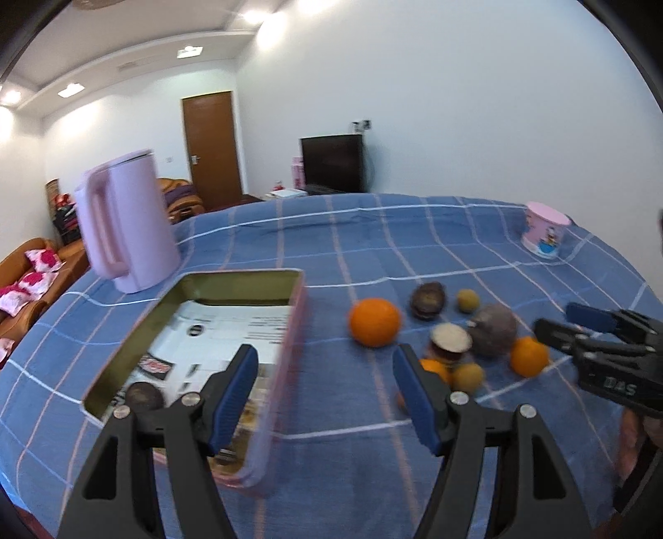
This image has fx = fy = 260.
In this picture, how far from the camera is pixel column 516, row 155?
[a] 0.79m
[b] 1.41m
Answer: [a] 0.79m
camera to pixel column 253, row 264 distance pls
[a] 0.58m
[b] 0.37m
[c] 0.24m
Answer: [b] 0.37m
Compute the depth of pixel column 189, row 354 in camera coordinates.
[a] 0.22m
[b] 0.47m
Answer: [a] 0.22m
